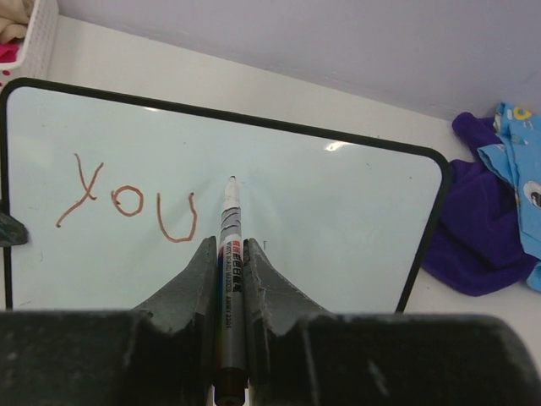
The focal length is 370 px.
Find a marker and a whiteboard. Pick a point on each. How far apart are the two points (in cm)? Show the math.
Marker: pixel (230, 371), depth ≈ 8.8 cm
Whiteboard: pixel (345, 192), depth ≈ 24.7 cm
Gap across the image ≈ 9.0 cm
Depth gap = 24.7 − 8.8 = 15.9 cm
Straight-line distance = √(gap across the image² + depth gap²) = √(9.0² + 15.9²) = 18.3 cm
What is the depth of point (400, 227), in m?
0.247
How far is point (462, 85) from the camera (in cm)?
52.0
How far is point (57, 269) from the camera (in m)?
0.277
